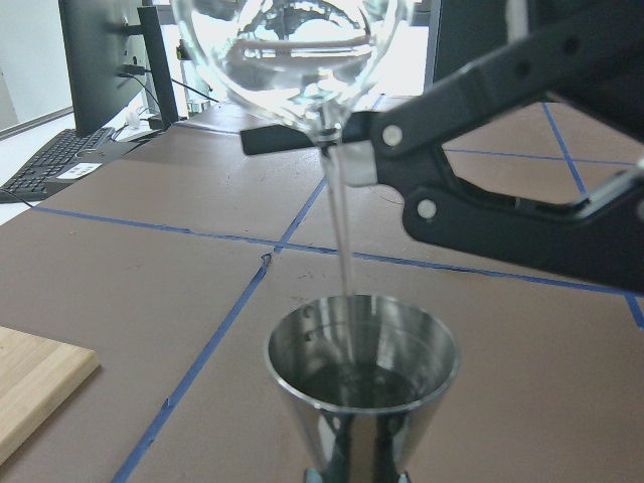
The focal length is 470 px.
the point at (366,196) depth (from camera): 71 cm.
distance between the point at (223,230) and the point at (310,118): 48 cm.
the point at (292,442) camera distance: 35 cm.
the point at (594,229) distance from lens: 14 cm.
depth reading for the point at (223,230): 63 cm.
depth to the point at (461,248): 16 cm.
